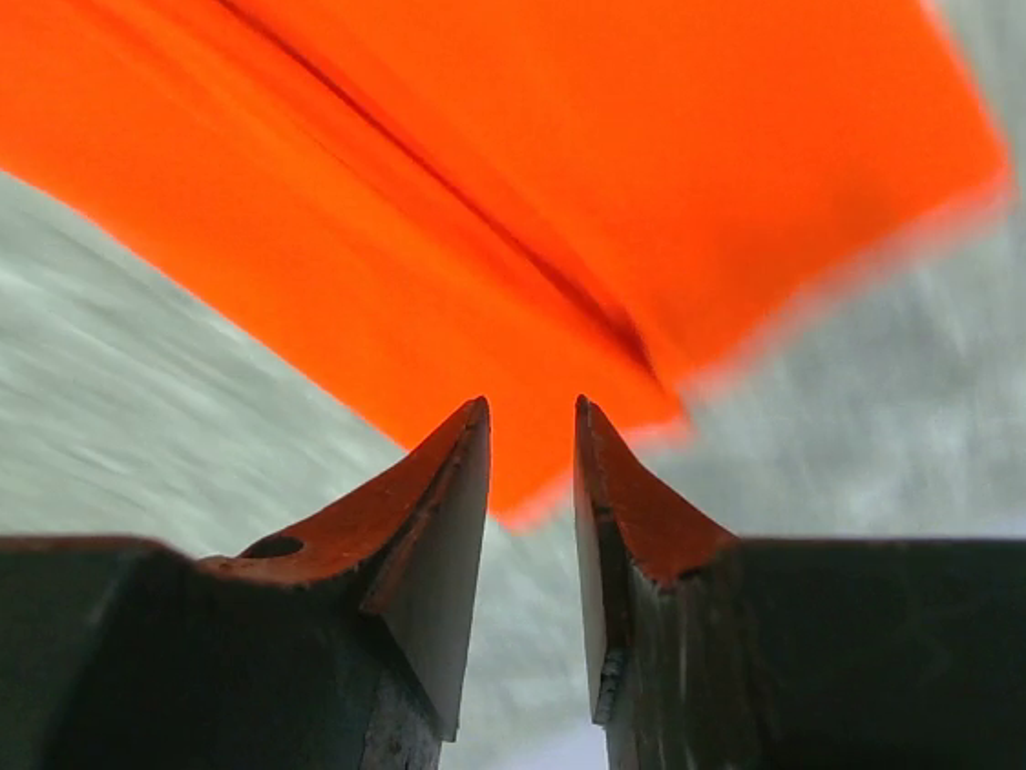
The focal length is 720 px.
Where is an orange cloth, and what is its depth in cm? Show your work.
Position in the image: (517, 150)
Opposite edges: (77, 208), (937, 208)
Apparent size = 937 − 77 = 860 px
Physical size ≈ 26.6 cm
Distance from the camera = focal length × physical size / apparent size = 720 × 26.6 / 860 = 22.3 cm
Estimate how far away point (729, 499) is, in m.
0.308
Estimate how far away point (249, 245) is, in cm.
22.3
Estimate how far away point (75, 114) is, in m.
0.194
